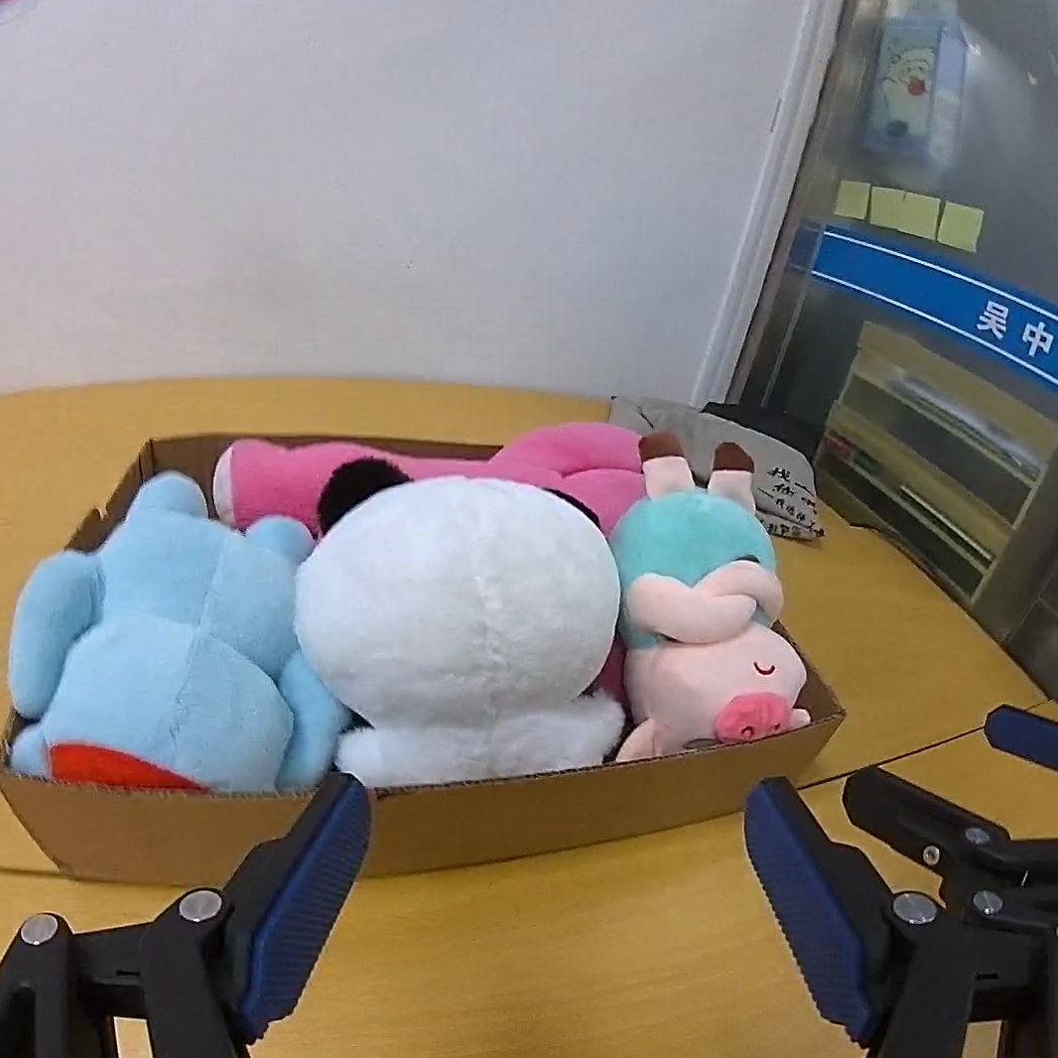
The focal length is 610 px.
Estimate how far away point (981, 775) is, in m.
0.449
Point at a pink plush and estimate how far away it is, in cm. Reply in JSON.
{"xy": [582, 459], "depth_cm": 46.6}
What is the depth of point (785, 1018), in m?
0.257
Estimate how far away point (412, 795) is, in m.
0.236
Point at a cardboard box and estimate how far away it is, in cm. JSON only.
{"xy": [185, 840], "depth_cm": 21.4}
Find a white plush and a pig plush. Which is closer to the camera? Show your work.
White plush: pixel (455, 606), depth: about 25.5 cm
Pig plush: pixel (709, 670), depth: about 31.0 cm
Comparison: 25.5 < 31.0
Closer to the camera: white plush
